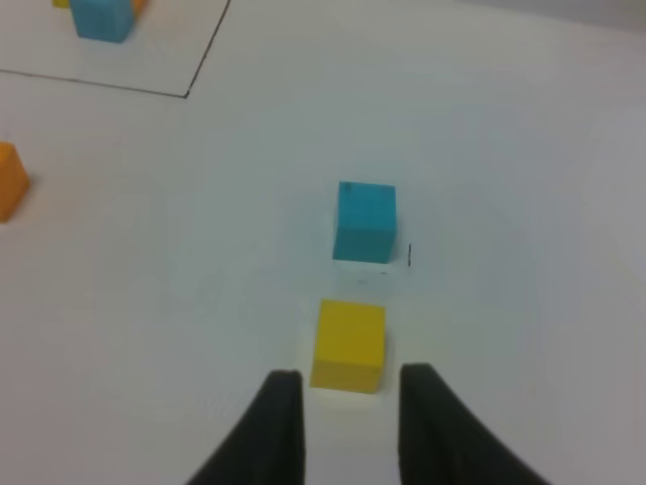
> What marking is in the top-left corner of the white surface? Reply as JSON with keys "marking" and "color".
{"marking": "thin lines meeting at a corner", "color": "black"}
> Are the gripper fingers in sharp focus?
No, they're blurry.
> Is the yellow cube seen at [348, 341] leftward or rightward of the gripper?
Right.
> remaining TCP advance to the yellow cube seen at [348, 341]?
21.0 cm.
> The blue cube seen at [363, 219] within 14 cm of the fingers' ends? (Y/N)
N.
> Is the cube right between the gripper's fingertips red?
No, the cube just ahead of the fingertips is yellow.
